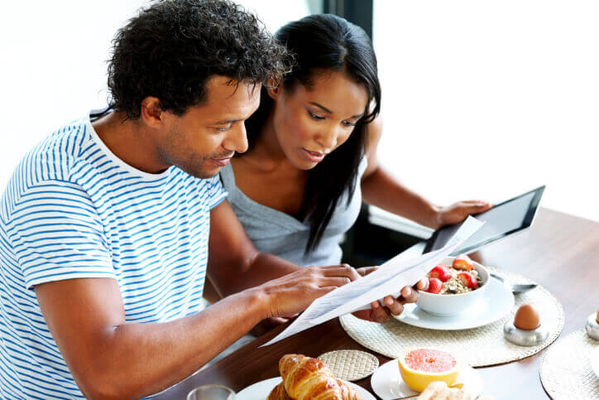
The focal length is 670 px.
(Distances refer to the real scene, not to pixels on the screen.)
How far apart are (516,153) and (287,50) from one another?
1421mm

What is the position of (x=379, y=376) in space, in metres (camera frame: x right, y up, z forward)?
(0.14, -0.30, 1.15)

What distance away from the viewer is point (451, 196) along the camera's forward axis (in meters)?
3.01

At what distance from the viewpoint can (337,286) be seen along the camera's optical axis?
1231 mm

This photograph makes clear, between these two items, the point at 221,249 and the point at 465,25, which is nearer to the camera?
the point at 221,249

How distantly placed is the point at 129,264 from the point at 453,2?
1918 mm

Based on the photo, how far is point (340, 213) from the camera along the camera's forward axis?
1.88m

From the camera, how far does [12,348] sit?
4.25 feet

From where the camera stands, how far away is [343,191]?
186 centimetres

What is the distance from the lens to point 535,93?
254cm

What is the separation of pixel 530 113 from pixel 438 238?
3.65ft

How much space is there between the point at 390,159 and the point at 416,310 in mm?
1819

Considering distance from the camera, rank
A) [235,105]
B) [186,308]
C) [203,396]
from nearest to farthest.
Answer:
[203,396]
[235,105]
[186,308]

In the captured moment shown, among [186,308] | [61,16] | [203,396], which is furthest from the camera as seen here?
[61,16]

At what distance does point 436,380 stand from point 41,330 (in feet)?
2.35

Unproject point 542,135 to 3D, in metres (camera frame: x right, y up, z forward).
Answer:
(0.93, 0.25, 2.57)

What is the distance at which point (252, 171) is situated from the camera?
5.94 feet

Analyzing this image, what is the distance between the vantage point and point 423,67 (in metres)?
2.88

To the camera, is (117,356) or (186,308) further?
(186,308)

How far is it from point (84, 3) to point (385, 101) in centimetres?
136

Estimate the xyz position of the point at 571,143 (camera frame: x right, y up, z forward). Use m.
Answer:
(1.01, 0.21, 2.50)

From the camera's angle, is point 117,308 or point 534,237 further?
point 534,237

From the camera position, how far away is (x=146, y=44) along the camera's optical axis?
1.18 metres
